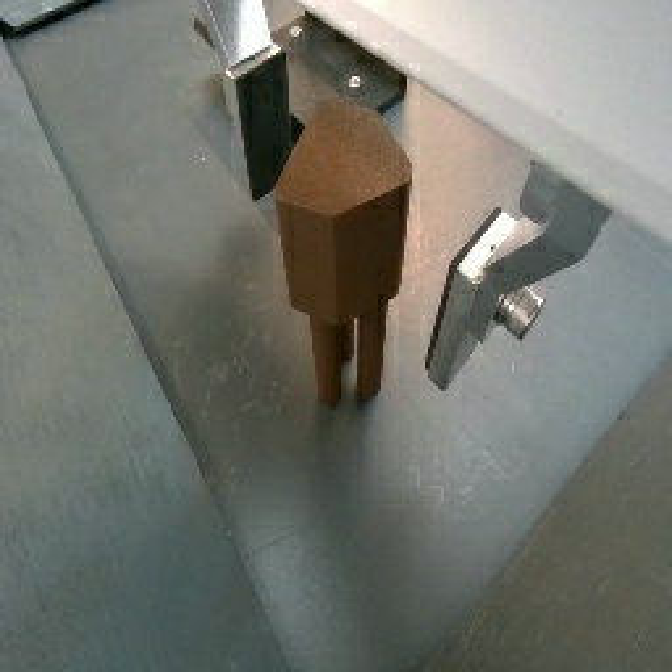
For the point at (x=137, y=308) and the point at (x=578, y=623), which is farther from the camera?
point at (x=137, y=308)
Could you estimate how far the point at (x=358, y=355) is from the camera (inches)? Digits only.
7.1
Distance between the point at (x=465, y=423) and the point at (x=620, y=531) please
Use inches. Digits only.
2.6
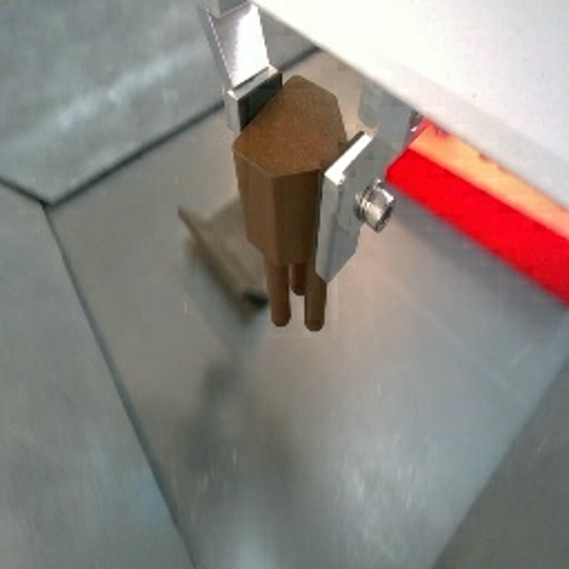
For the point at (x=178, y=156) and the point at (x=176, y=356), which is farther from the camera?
point at (x=178, y=156)
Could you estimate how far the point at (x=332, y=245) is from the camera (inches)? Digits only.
4.7
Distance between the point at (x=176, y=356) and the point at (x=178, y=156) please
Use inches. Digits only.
10.0
